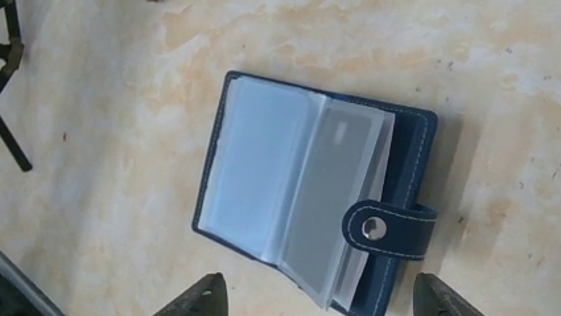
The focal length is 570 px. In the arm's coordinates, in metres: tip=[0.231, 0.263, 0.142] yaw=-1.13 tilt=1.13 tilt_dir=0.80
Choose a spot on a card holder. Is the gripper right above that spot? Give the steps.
Card holder: pixel (387, 226)
Going straight down, the gripper lands at: (498, 283)
Gap right in the image ≈ -0.031 m
Gap up in the image ≈ 0.023 m
Image right, in the arm's axes = (cos(yaw), sin(yaw)) = (cos(-1.13), sin(-1.13)) = (0.427, -0.904)
Image up, in the arm's axes = (-sin(yaw), cos(yaw)) = (0.904, 0.427)
Move = gap right × image right + gap up × image up = -0.031 × (0.427, -0.904) + 0.023 × (0.904, 0.427) = (0.008, 0.038) m
New position = tip + move = (0.231, 0.263) + (0.008, 0.038) = (0.239, 0.301) m
Distance to move = √(0.008² + 0.038²) = 0.039 m
Lined up (within 0.02 m)? 0.039 ≥ 0.02, so no
